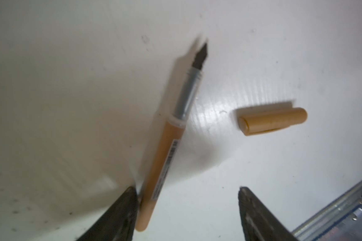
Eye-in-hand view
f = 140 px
| gap fingertips the brown cap near (273, 120) | 7.6 cm |
